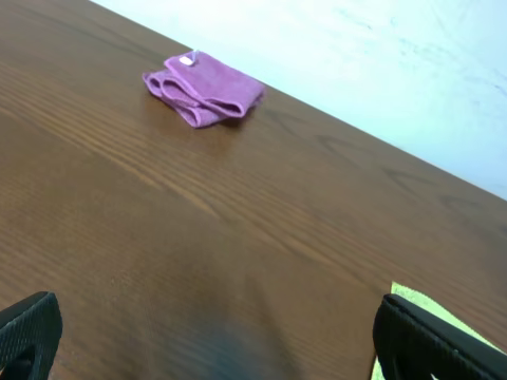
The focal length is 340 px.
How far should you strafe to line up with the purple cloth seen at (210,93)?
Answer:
Looks like 0.5 centimetres left.
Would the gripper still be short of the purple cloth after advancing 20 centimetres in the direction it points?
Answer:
Yes.
